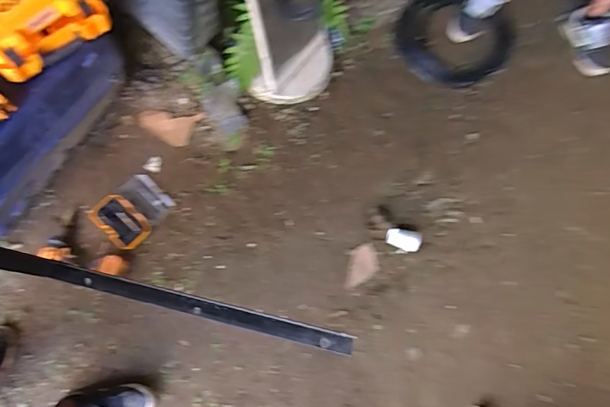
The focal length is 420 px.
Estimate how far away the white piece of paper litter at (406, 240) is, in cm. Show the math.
Endpoints: (385, 237), (421, 244)
Real size ≈ 12.4 cm
Size in pixels = √((421 - 385)² + (244 - 237)²) = 37 px
Depth = focal length × real size / size in pixels = 420 × 12.4 / 37 = 140.8 cm
